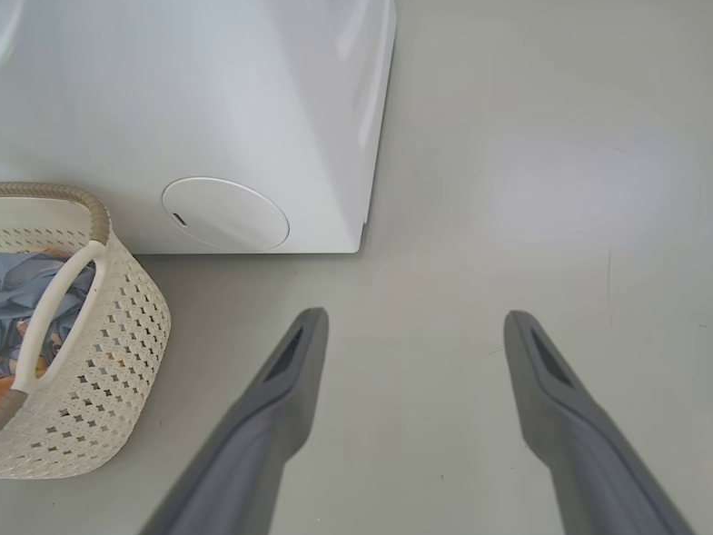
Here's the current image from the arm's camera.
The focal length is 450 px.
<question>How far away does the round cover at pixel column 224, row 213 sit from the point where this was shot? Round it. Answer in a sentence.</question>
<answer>The z-distance from the camera to the round cover at pixel column 224, row 213 is 38 cm.</answer>
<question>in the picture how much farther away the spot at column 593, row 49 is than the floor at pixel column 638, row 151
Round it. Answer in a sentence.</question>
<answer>The range offset of the spot at column 593, row 49 beyond the floor at pixel column 638, row 151 is 10 cm.</answer>
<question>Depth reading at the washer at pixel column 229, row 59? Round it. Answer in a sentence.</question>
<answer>The depth of the washer at pixel column 229, row 59 is 25 cm.</answer>
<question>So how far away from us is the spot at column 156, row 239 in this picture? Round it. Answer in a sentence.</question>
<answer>Seen from the camera, the spot at column 156, row 239 lies at a depth of 43 cm.</answer>
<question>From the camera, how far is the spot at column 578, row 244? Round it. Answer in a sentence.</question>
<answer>The spot at column 578, row 244 appears at a camera distance of 39 cm.</answer>
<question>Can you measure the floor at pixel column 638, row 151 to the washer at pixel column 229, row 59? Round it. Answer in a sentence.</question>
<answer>In the real scene, the floor at pixel column 638, row 151 and the washer at pixel column 229, row 59 are separated by 40 cm, point to point.</answer>
